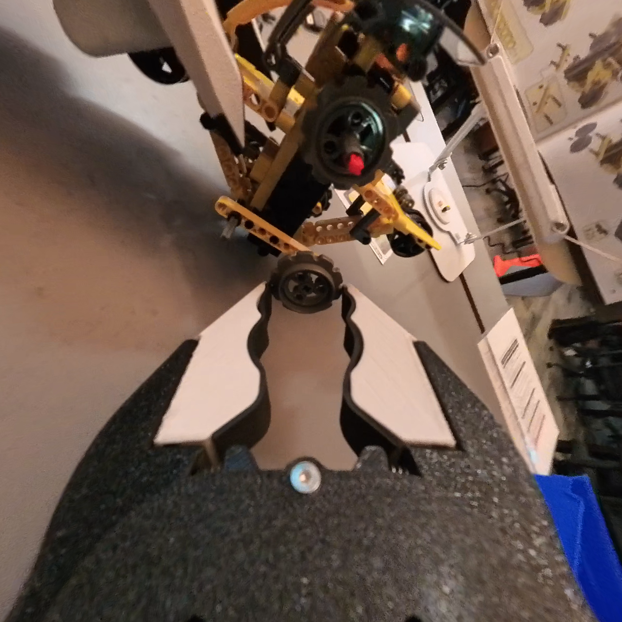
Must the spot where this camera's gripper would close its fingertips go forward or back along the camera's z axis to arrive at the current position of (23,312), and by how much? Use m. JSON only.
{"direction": "back", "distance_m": 0.027}

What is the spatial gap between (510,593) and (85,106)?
269 mm

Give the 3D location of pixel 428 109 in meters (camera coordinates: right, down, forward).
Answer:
(0.235, -0.404, 0.521)

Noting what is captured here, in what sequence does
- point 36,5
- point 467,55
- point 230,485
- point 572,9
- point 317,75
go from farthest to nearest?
point 572,9, point 36,5, point 317,75, point 467,55, point 230,485

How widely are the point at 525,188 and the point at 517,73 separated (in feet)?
0.36

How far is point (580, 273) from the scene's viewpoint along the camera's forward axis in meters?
0.28

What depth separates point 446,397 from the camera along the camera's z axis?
0.07 metres

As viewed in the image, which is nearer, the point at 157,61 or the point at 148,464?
the point at 148,464

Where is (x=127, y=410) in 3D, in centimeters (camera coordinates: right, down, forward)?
(-4.8, 2.6, 6.9)

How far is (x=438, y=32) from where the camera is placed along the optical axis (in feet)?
0.29

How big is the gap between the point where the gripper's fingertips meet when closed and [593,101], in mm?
333

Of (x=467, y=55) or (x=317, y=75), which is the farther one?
(x=317, y=75)

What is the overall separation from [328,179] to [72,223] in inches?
5.63

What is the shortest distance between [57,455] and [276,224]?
0.526 feet

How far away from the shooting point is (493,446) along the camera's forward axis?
61 mm

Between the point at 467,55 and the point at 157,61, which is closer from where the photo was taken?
the point at 467,55

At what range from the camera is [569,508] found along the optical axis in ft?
0.77

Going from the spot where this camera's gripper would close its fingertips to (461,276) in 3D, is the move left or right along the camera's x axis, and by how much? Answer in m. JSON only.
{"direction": "right", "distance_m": 0.253}

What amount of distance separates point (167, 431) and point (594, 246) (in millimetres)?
387

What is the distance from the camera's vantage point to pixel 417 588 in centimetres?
3.9

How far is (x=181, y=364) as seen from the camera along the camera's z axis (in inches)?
3.28

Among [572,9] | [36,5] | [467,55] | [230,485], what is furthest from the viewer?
[572,9]

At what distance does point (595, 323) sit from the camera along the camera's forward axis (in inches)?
127.78

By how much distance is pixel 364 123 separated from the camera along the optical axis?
0.342 ft

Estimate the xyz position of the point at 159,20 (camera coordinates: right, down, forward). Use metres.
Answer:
(-0.052, -0.099, 0.089)

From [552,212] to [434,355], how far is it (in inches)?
11.41

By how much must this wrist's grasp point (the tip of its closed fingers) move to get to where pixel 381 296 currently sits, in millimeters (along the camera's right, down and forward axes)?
(80, -2, 144)
